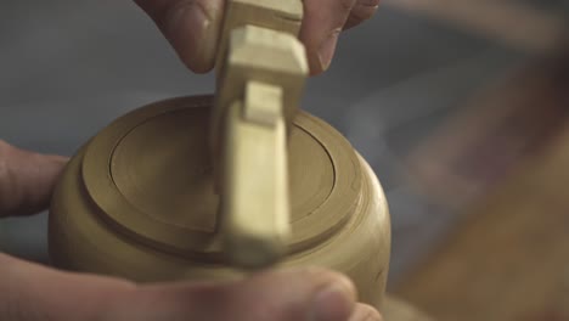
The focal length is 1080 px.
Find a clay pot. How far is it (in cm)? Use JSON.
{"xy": [178, 203], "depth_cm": 29.5}
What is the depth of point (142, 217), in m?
0.290
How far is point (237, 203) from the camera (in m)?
0.231
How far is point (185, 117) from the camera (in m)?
0.326
